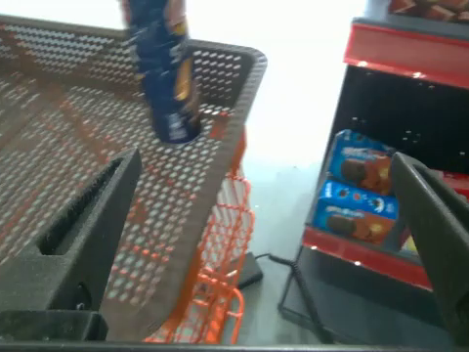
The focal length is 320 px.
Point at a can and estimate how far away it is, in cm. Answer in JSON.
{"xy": [153, 16], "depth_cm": 26.3}
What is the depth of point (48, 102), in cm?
45.9
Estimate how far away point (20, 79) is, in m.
0.491
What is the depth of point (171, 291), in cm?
21.2
